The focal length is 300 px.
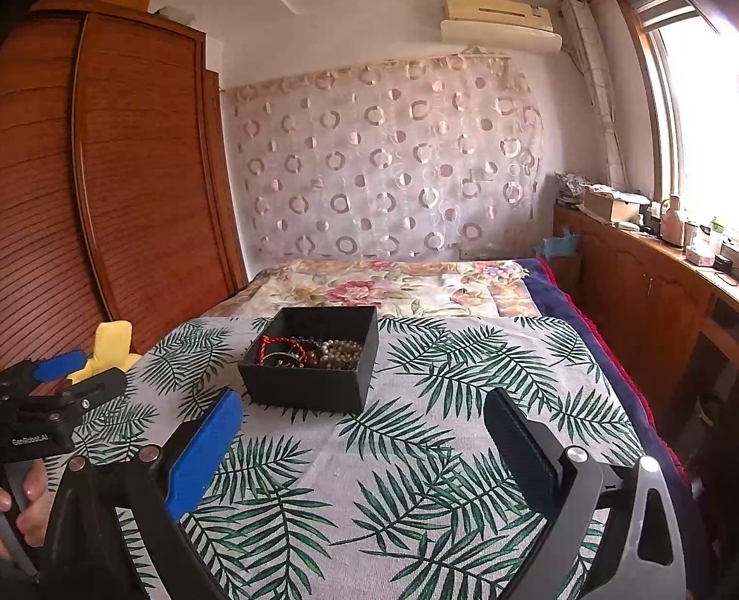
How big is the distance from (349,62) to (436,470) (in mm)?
2335

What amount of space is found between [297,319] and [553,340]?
347 millimetres

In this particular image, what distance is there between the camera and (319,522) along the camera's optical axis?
0.175 m

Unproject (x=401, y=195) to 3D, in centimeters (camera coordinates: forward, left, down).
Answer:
(201.5, -22.6, -74.0)

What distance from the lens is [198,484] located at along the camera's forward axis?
6.4 centimetres

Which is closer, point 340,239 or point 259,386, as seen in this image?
point 259,386

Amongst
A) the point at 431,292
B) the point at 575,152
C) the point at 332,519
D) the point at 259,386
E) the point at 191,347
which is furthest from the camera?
the point at 575,152

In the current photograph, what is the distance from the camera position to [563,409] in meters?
0.240

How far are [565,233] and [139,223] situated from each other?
2354 millimetres

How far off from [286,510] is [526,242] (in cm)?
224.9

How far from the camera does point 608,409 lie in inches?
8.60

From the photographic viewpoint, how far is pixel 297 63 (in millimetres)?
1659

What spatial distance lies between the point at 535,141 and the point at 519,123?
17.0 centimetres

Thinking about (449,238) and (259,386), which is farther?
(449,238)

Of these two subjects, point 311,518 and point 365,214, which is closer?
point 311,518

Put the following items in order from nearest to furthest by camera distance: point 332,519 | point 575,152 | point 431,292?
point 332,519, point 431,292, point 575,152

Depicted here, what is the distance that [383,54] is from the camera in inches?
62.00

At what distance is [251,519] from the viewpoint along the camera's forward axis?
0.568 ft

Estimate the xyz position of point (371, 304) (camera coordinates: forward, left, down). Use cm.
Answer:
(113.3, -0.6, 1.7)

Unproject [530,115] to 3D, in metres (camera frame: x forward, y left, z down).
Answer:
(1.579, -1.140, -1.312)

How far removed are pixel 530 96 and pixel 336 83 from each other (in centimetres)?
139.4

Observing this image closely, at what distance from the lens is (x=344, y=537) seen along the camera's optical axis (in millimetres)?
163

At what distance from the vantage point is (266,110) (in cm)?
184.0
